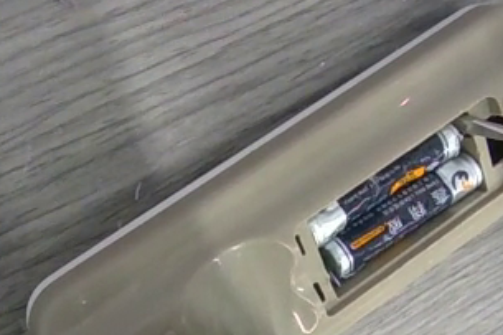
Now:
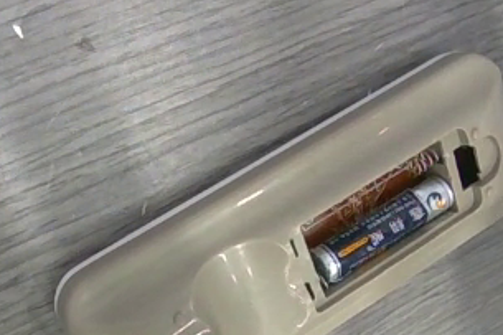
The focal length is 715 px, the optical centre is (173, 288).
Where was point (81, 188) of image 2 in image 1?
[64, 172]
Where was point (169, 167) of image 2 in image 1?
[165, 143]
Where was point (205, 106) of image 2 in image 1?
[206, 71]
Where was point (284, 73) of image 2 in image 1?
[298, 29]
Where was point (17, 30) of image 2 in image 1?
out of view
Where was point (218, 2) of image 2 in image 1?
out of view
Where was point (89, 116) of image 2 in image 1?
[71, 86]
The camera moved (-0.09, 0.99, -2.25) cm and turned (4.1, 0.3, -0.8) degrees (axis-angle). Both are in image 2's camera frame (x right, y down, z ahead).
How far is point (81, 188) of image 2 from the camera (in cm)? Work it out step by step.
Match in image 1: (64, 172)
Lens distortion: small
With the camera's turn undone = (64, 172) rotated by (-4.1, -0.3, 0.8) degrees = (62, 222)
Disparity in y = 222 - 188 = 34 px
Pixels from centre = 222 - 288 = -66 px
Depth = (focal length · move down - pixels from centre · move ahead) / disparity = (715 · 0.99 - (-66) · (-2.25)) / 34 = (707.85 - 148.5) / 34 = 559.35 / 34 = 16.5 cm
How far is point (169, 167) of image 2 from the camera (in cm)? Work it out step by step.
Match in image 1: (165, 143)
Lens distortion: small
With the camera's turn undone = (165, 143) rotated by (-4.1, -0.3, 0.8) degrees = (163, 195)
Disparity in y = 195 - 167 = 28 px
Pixels from centre = 195 - 288 = -93 px
Depth = (focal length · move down - pixels from centre · move ahead) / disparity = (715 · 0.99 - (-93) · (-2.25)) / 28 = (707.85 - 209.25) / 28 = 498.6 / 28 = 17.8 cm
